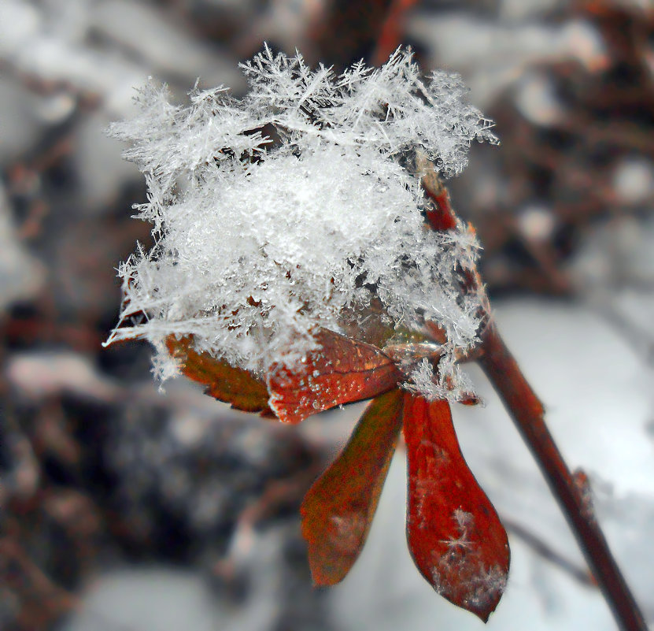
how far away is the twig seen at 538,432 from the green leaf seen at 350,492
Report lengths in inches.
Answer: 0.5
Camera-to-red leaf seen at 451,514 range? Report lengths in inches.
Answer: 1.6
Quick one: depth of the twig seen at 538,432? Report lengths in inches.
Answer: 1.7
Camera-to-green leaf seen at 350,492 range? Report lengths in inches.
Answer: 1.6
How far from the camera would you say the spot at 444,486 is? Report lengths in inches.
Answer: 1.6
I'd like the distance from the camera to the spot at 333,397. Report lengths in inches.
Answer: 1.5
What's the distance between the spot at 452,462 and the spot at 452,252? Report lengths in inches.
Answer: 0.5
